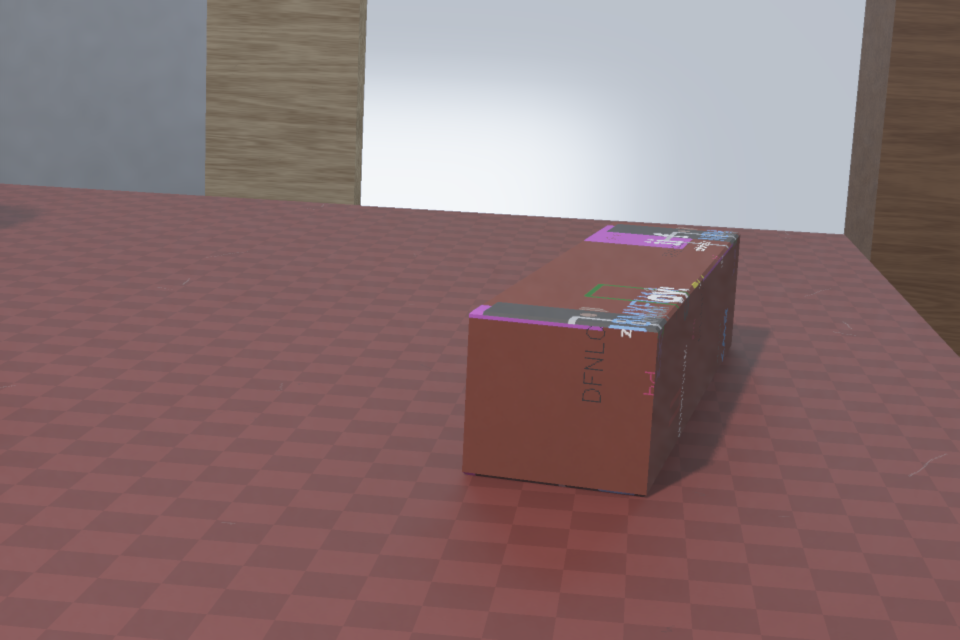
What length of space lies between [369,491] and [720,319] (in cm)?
17.4

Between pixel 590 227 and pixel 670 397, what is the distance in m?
0.449

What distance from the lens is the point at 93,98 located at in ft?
13.917

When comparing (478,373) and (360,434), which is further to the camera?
(360,434)

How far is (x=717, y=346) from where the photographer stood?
1.600 ft

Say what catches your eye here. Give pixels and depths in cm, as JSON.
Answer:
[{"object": "box", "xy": [599, 358], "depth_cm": 35.7}]

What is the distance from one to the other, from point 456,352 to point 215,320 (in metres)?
0.093

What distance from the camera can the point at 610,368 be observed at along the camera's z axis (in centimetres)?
35.6

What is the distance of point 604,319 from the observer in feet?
1.182

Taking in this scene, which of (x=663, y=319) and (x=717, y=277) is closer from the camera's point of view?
(x=663, y=319)

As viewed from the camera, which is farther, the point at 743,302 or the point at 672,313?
the point at 743,302

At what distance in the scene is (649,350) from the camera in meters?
0.353

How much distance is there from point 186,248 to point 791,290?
0.274m

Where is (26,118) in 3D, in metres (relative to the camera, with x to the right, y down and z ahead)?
(-1.203, -0.534, 4.004)

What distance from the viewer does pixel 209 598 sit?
0.287m

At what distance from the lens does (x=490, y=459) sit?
0.369 meters

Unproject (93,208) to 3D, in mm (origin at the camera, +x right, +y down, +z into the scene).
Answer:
(-208, -60, 811)

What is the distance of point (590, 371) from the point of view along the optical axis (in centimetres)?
35.8
